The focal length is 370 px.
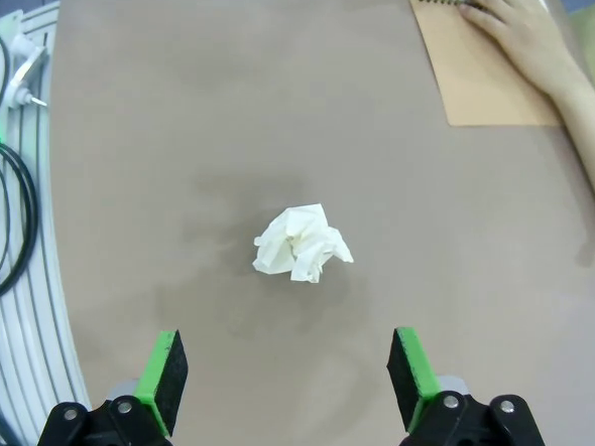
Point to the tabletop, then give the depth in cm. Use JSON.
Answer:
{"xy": [172, 136], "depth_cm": 26.1}

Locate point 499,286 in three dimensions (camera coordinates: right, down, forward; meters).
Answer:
(0.180, 0.055, 0.288)

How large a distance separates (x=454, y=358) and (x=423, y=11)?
320mm

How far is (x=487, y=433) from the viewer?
81mm

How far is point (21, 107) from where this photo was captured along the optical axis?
37.2 cm

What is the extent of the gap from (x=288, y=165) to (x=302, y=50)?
0.10m

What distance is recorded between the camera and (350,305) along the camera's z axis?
0.27 meters

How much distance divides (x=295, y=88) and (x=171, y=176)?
0.386ft

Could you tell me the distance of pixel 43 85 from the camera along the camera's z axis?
1.252ft

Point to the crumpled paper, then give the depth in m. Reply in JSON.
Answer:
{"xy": [303, 244], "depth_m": 0.245}

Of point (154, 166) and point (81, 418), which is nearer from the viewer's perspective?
point (81, 418)

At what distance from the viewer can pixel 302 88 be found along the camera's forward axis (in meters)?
0.28

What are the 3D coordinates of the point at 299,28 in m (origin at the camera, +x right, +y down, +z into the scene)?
(0.002, -0.164, 0.280)

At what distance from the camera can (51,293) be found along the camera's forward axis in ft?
1.21

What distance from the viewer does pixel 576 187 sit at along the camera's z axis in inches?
12.18

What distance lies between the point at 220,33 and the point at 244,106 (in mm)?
71

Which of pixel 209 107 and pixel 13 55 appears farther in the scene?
pixel 13 55

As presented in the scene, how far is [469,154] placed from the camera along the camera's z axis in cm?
29.2

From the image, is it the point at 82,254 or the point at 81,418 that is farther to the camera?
the point at 82,254
